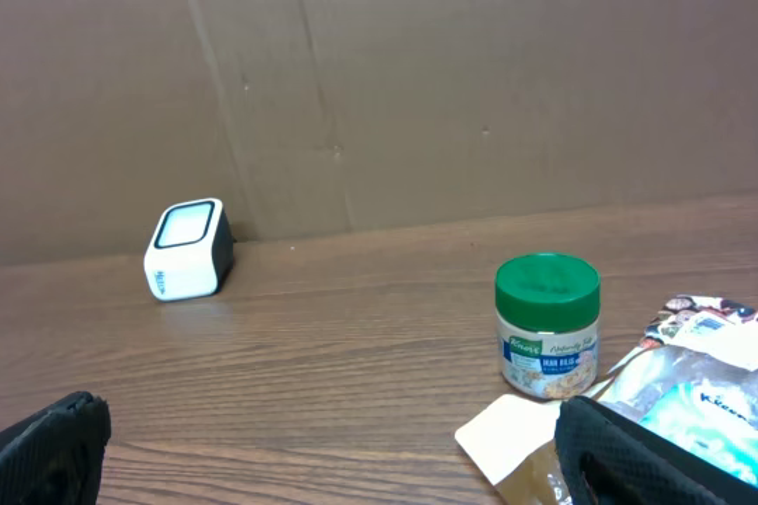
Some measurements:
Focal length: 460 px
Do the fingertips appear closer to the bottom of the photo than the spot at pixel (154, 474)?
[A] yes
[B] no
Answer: [B]
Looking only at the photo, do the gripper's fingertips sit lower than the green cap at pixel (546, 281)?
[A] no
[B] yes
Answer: [B]
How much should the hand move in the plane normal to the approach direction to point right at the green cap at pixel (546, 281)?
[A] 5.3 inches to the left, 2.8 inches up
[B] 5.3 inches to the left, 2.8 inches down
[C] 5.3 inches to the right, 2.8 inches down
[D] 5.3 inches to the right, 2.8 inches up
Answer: [C]
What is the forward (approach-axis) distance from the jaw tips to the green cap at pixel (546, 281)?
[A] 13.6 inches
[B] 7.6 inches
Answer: [B]
